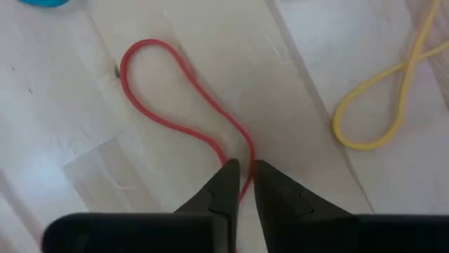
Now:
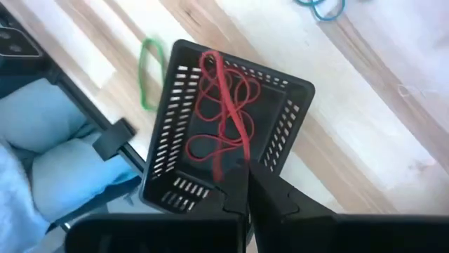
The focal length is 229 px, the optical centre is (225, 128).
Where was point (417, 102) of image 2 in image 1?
out of view
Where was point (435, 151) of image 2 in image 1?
out of view
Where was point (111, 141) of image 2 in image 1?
out of view
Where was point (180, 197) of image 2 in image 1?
out of view
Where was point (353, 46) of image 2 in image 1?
out of view
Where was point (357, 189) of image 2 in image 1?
out of view
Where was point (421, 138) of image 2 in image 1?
out of view
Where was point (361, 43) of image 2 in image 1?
out of view
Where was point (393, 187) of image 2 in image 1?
out of view
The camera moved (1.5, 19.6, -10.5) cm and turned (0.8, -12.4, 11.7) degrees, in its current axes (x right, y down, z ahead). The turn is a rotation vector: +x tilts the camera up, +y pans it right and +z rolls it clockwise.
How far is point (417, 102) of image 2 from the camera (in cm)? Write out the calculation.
Same point in image 1: out of view, so can't triangulate
Depth by eye ≈ 19.7 cm
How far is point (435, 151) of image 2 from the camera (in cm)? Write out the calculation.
Same point in image 1: out of view, so can't triangulate
Depth by eye ≈ 20.3 cm
